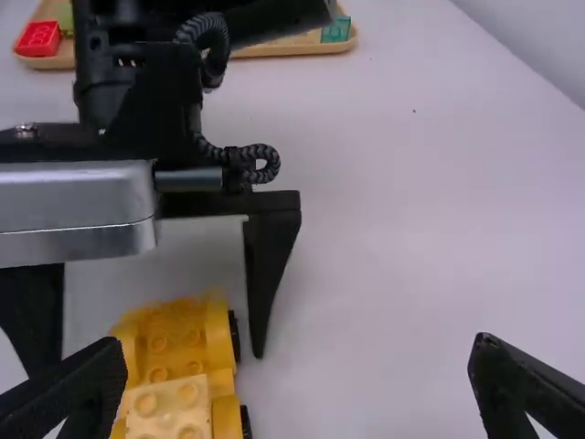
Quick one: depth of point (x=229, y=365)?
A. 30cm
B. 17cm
B. 17cm

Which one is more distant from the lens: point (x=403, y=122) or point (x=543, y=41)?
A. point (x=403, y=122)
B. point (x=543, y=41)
B. point (x=543, y=41)

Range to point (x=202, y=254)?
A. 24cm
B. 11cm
A. 24cm

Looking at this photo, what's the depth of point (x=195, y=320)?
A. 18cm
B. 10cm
A. 18cm

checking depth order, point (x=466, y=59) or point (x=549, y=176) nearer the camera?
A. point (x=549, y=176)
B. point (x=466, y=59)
A. point (x=549, y=176)

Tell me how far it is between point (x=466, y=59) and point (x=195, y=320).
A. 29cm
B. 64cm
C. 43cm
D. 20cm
C. 43cm

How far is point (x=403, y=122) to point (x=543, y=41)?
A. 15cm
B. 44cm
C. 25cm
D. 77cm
C. 25cm

